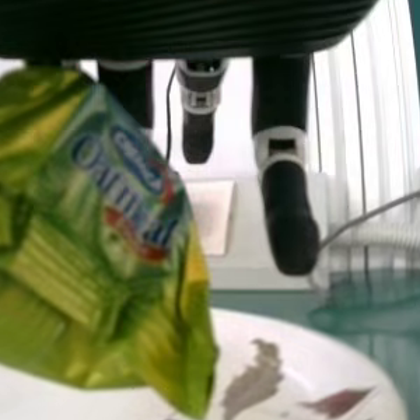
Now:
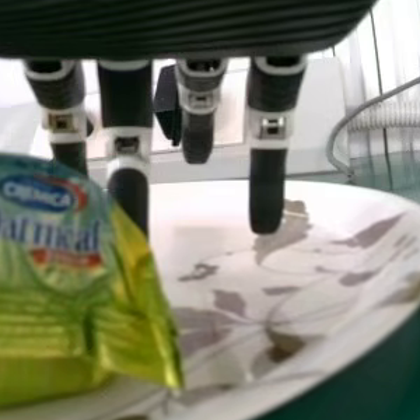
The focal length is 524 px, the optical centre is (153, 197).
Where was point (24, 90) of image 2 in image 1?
hidden
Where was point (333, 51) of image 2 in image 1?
[320, 164]
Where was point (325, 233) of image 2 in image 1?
[294, 390]
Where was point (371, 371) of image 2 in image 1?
out of view
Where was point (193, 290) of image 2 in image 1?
out of view
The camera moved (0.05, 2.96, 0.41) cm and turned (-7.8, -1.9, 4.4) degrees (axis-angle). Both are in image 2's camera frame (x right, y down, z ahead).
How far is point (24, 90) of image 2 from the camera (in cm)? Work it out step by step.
Same point in image 1: hidden, so can't triangulate
Depth ≈ 59.1 cm
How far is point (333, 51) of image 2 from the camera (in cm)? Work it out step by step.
Same point in image 1: (320, 164)
Lens distortion: too large to triangulate
Depth ≈ 48.0 cm
